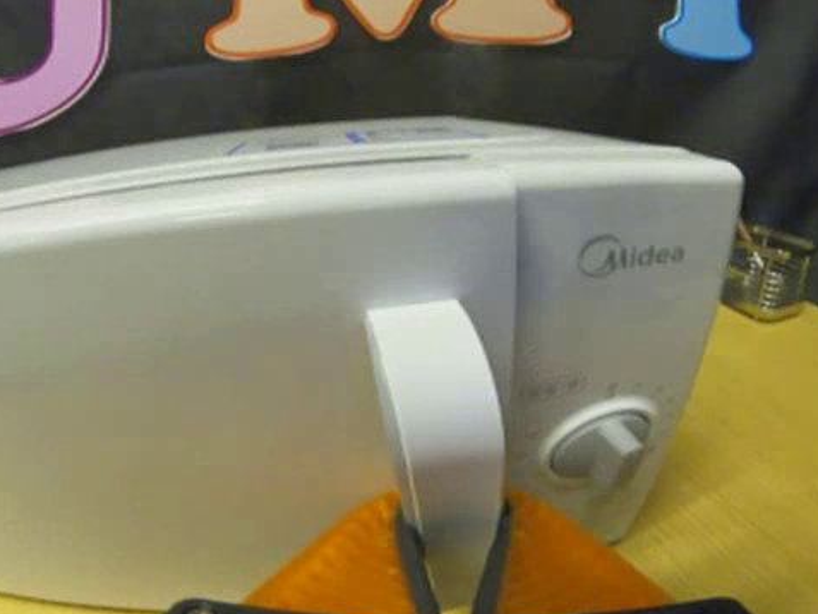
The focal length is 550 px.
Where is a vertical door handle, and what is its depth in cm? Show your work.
Pixel: (436, 409)
Endpoints: (395, 458), (503, 438)
Span in the image = sqrt((503 - 395)^2 + (458 - 438)^2) = 110 px
Physical span ≈ 2.3 cm
Distance = focal length * physical span / span in the image = 550 * 2.3 / 110 = 11.5 cm
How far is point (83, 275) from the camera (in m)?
0.100
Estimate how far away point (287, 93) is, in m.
0.459
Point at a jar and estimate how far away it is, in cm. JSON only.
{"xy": [763, 273], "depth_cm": 47.8}
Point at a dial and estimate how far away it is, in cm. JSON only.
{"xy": [595, 446], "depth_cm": 16.8}
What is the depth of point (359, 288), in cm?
11.8
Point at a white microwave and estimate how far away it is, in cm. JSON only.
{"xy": [114, 354], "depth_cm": 11.0}
